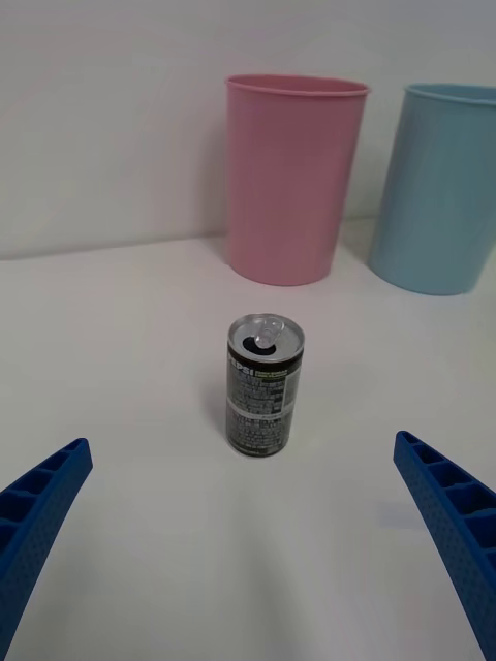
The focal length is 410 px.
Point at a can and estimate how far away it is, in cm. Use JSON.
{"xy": [266, 388], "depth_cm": 27.0}
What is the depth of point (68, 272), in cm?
53.8
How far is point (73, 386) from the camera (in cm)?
37.1
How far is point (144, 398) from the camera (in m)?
0.362
